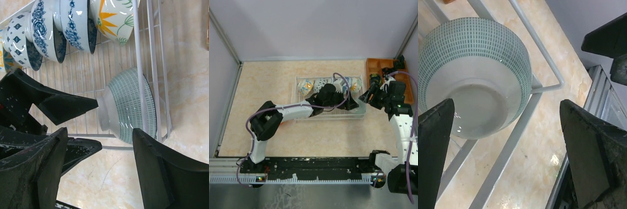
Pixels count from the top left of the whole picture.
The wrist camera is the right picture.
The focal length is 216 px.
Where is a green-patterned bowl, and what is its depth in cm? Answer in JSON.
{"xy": [473, 77], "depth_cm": 15.1}
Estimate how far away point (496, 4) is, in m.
0.358
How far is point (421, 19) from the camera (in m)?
0.264
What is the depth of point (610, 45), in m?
0.162
